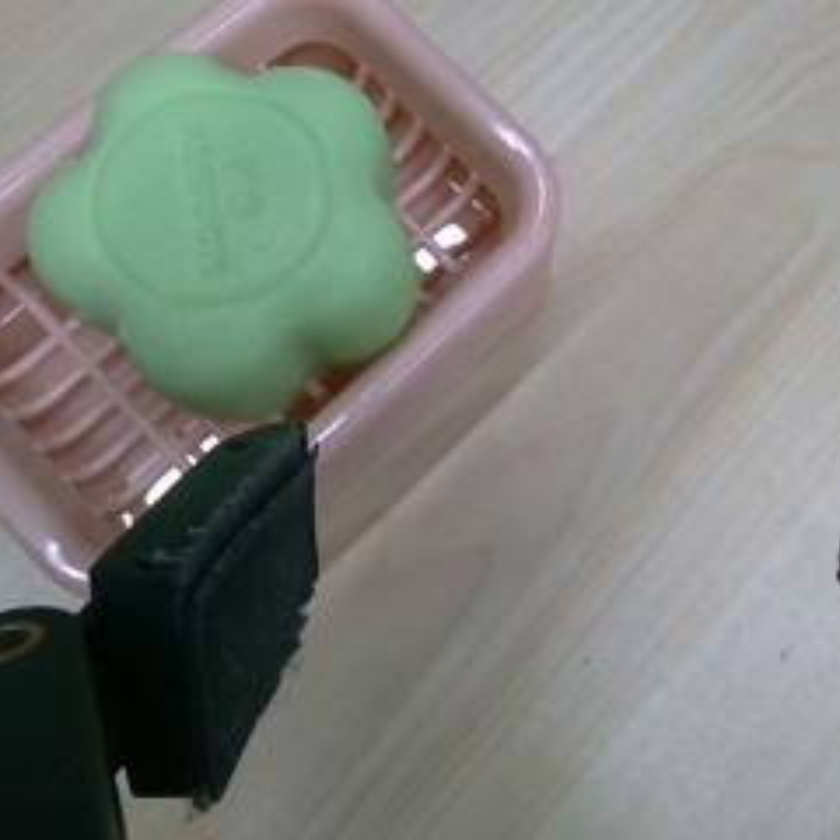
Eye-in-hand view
If one arm comes in from the left edge of the photo and another from the right, which arm is farther from the pink soap dish at pixel x=15, y=386, right or left? Answer in JSON.
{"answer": "right"}
Would it be wrong to say the pale green flower-shaped soap is in the right half of the picture? Answer in JSON.
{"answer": "yes"}
